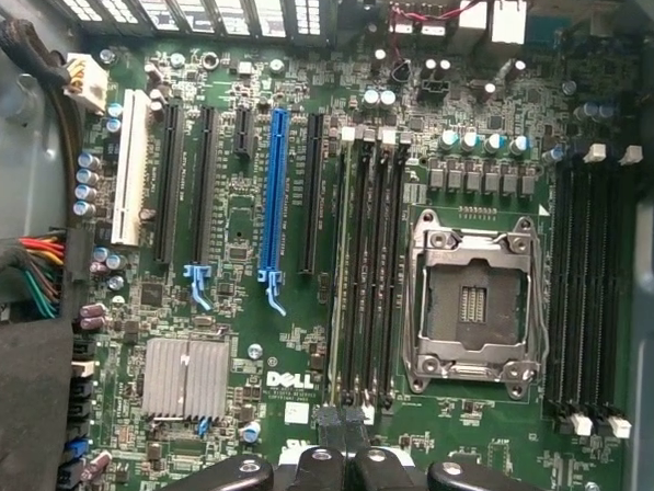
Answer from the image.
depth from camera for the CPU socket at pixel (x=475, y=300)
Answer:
About 0.246 meters
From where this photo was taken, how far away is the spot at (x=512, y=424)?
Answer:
About 0.243 meters
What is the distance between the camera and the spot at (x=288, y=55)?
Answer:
About 0.255 meters
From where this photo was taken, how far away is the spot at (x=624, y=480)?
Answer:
About 0.240 meters
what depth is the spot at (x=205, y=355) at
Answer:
About 0.235 meters
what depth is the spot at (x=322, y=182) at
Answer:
About 0.250 meters
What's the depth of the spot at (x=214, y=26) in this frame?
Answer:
About 0.241 meters
